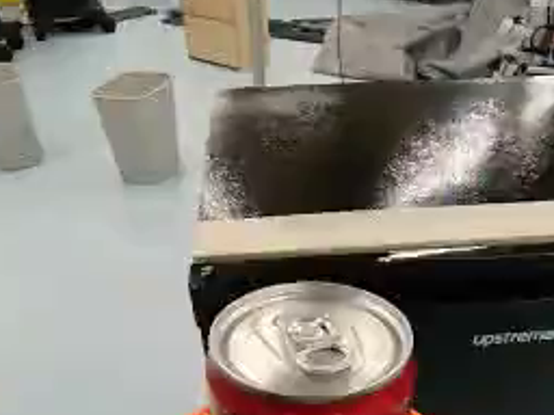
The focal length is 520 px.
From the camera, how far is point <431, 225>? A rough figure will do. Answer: About 40 centimeters
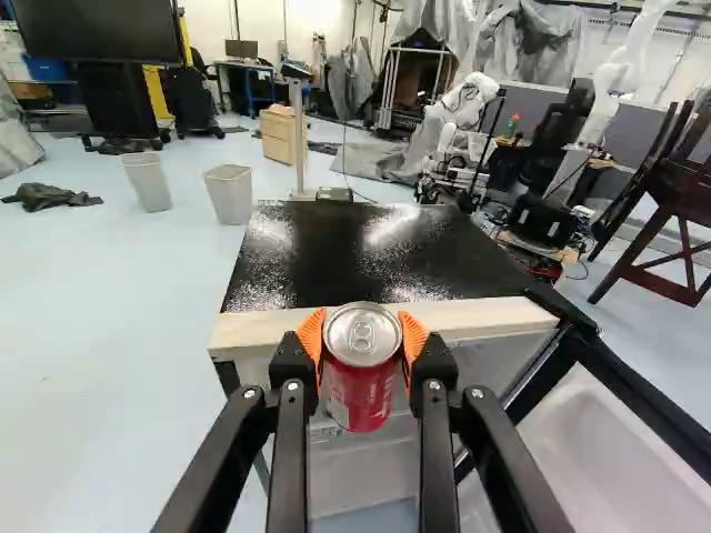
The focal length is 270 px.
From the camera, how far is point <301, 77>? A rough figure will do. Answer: About 187 centimeters
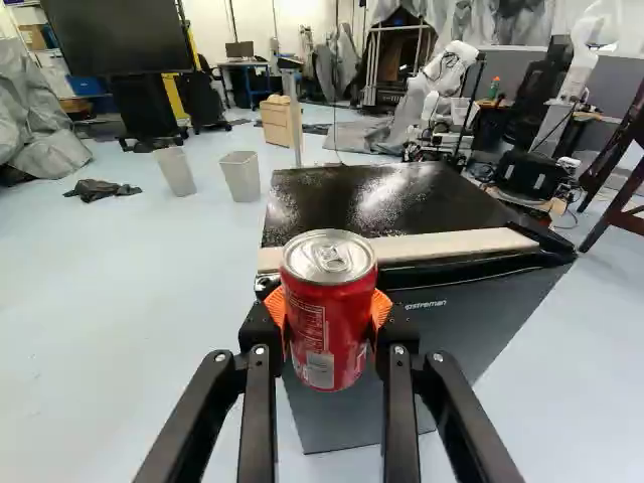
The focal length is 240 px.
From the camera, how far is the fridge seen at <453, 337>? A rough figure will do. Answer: About 43 centimeters
